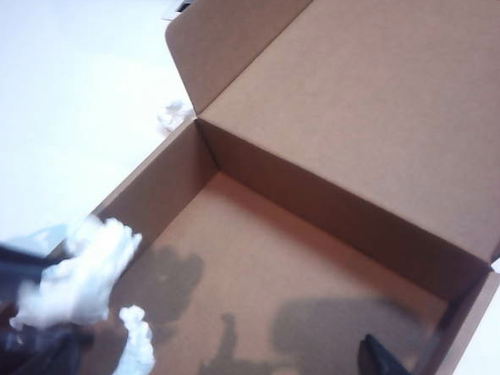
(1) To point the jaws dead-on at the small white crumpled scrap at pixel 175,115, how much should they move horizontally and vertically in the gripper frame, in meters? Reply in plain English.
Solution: Aligning the claw with the small white crumpled scrap at pixel 175,115 in the end effector's frame takes 0.067 m to the left and 0.033 m down.
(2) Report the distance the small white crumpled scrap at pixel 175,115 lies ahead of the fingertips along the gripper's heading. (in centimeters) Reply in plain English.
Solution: Along the gripper's pointing direction, the small white crumpled scrap at pixel 175,115 lies ahead of the fingertips by 26.4 cm.
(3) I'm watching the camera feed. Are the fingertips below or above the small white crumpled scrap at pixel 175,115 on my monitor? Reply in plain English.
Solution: In the frame, the fingertips are below the small white crumpled scrap at pixel 175,115.
